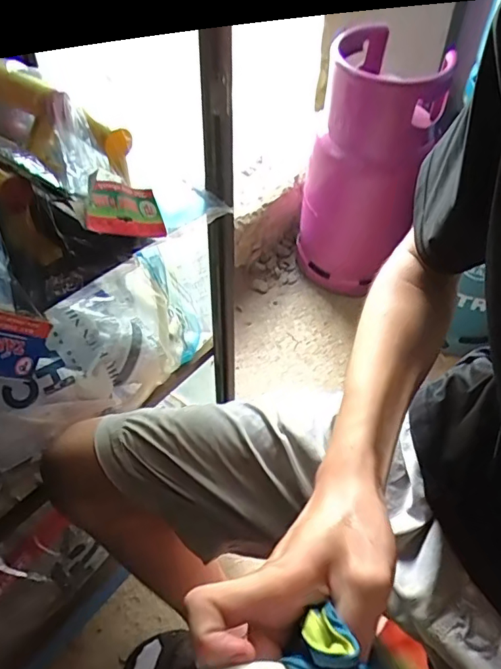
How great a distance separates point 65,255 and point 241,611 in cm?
34.9

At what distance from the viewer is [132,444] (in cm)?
51.4

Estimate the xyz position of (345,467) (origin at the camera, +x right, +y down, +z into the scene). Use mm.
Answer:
(58, 82, 325)

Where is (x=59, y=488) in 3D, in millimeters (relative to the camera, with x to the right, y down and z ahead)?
(-199, 160, 547)

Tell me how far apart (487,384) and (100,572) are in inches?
23.66

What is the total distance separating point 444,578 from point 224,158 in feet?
1.379

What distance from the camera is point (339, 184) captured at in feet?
4.235

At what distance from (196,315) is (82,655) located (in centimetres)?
59.7

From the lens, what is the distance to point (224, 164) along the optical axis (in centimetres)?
53.3

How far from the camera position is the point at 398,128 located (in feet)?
4.033

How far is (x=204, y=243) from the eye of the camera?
0.646 meters

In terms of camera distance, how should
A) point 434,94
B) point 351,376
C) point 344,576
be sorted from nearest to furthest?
point 344,576 → point 351,376 → point 434,94

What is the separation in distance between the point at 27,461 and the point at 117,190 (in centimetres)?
32.4

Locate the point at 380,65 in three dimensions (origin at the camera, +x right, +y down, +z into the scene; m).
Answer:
(0.312, -0.644, 1.265)

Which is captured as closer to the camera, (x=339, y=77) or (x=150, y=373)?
(x=150, y=373)

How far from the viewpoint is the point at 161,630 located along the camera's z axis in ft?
2.903

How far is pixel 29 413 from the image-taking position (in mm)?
571

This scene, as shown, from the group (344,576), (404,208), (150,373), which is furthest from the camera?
(404,208)

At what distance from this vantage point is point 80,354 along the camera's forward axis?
0.599 meters

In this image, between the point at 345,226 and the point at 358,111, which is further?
the point at 345,226

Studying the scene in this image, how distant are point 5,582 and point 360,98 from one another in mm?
1136

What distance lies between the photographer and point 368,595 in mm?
257
